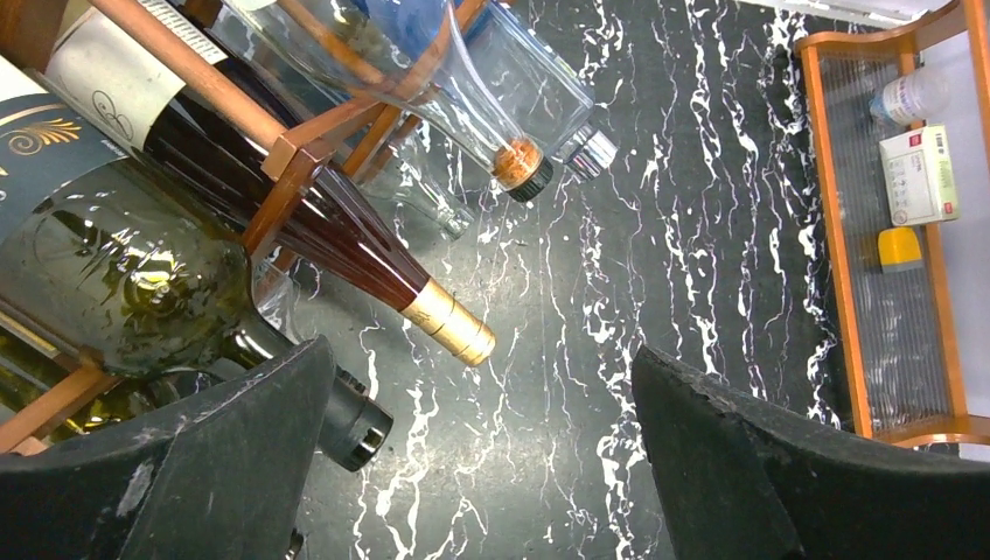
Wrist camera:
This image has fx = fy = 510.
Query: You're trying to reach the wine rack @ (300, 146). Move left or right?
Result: Left
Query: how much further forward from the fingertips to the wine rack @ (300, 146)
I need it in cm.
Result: 9.2 cm
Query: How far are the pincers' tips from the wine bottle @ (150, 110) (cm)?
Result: 20.8 cm
